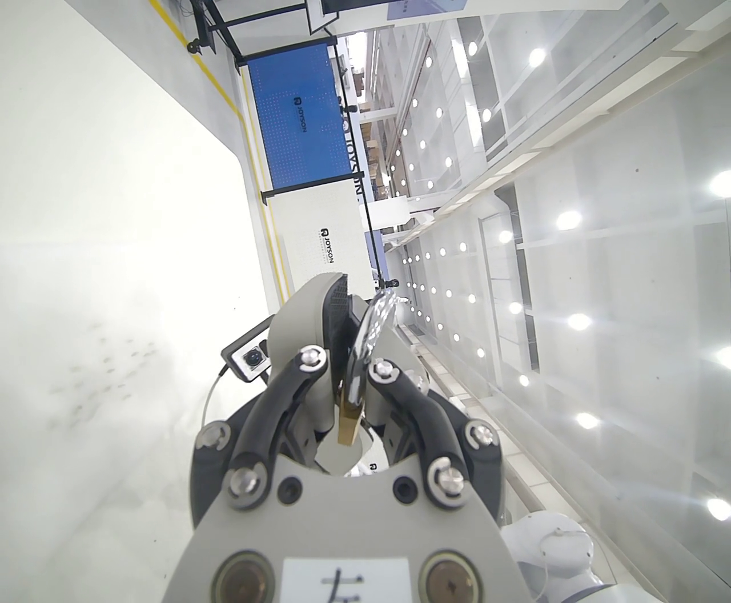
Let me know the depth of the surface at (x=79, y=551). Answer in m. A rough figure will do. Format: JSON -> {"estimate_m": 0.17}
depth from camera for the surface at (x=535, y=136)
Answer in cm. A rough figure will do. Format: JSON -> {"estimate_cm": 330}
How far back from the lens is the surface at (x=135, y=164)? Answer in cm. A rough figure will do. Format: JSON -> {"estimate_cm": 29}
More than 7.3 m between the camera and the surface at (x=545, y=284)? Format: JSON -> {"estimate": false}
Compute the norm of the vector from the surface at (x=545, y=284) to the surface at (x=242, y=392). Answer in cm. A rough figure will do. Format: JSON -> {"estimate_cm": 475}
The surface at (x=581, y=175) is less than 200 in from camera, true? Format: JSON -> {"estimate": true}
